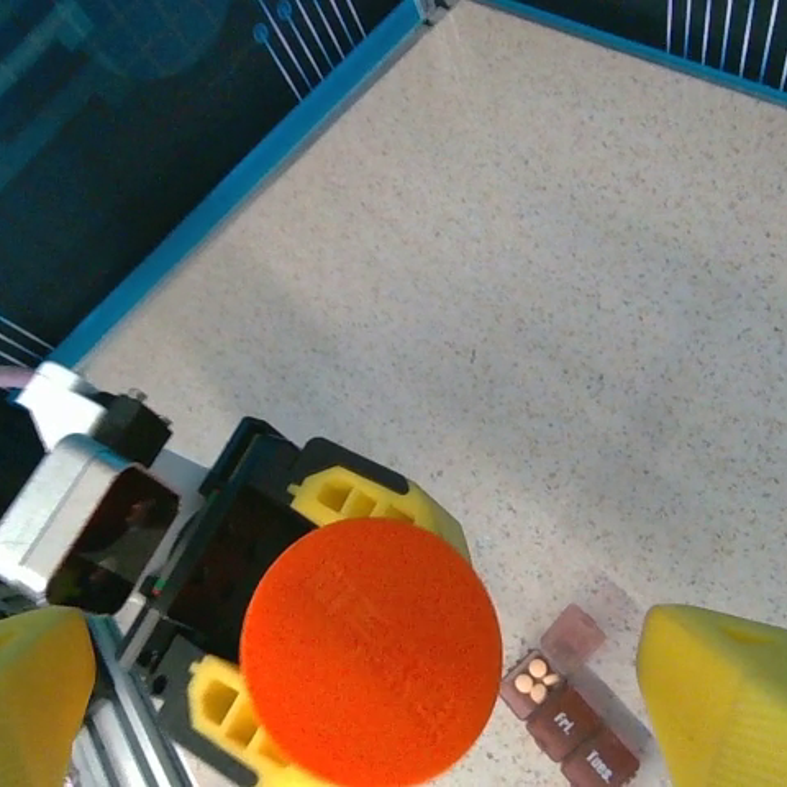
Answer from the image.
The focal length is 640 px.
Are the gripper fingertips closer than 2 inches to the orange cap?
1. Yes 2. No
1
